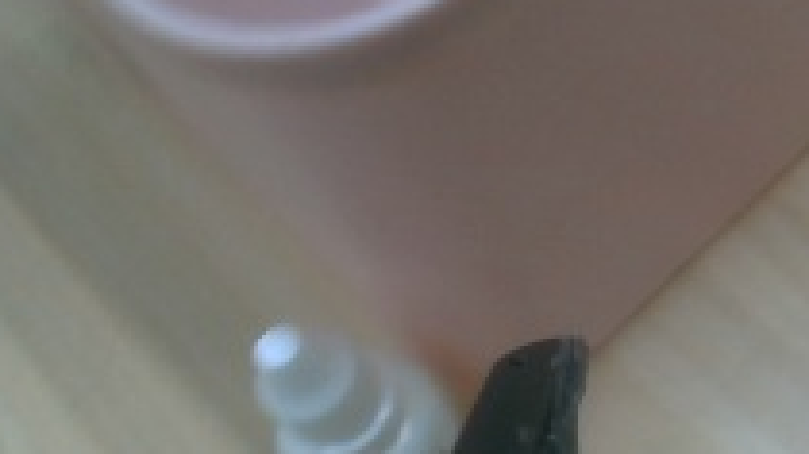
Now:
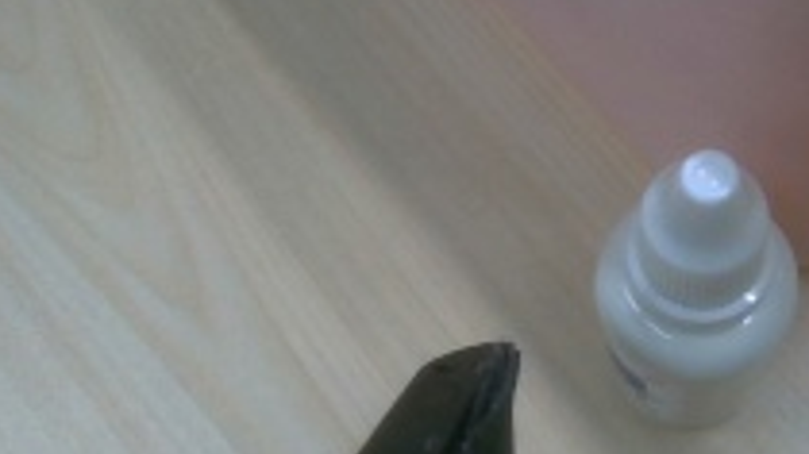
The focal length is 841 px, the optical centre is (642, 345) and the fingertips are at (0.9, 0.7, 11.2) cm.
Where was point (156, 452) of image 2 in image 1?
out of view
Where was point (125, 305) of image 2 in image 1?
out of view
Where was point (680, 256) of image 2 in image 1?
[291, 408]
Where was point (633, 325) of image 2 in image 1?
out of view
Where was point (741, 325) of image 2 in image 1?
[386, 453]
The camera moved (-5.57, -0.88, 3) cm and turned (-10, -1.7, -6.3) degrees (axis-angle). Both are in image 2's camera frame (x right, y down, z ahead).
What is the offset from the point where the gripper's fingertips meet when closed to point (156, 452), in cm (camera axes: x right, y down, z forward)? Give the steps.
In image 1: out of view, so can't triangulate
Depth by eye ≈ 17.3 cm
Right of the camera = (x - centre x) × depth / focal length = (156 - 642) × 17.3 / 841 = -10.0 cm
Down from the camera = (y - centre y) × depth / focal length = (452 - 345) × 17.3 / 841 = 2.2 cm
From the fingertips = (right, down, depth) - fingertips = (-10.0, 2.2, 17.3) - (0.9, 0.7, 11.2) = (-10.9, 1.5, 6.1) cm
Between the fingers? no
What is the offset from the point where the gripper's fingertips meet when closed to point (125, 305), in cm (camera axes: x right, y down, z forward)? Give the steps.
In image 1: out of view, so can't triangulate
Depth by eye ≈ 18.0 cm
Right of the camera = (x - centre x) × depth / focal length = (125 - 642) × 18.0 / 841 = -11.1 cm
Down from the camera = (y - centre y) × depth / focal length = (305 - 345) × 18.0 / 841 = -0.9 cm
From the fingertips = (right, down, depth) - fingertips = (-11.1, -0.9, 18.0) - (0.9, 0.7, 11.2) = (-12.0, -1.6, 6.8) cm
Between the fingers? no
